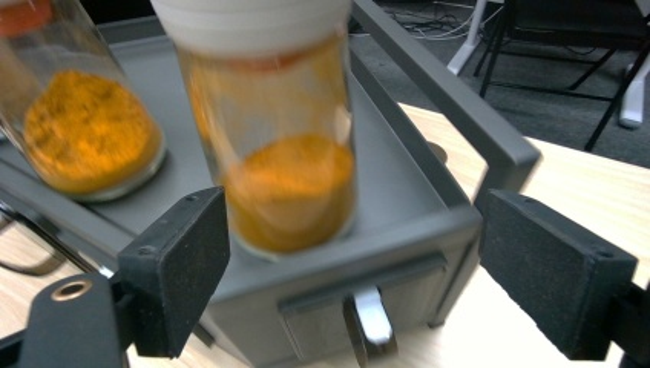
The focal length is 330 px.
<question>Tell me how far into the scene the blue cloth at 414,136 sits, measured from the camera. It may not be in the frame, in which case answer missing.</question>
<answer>missing</answer>
<question>Depth estimate for point 290,144, please.</question>
<answer>About 0.123 m</answer>
<question>distance from camera to point 448,32?</question>
<answer>About 1.807 m</answer>
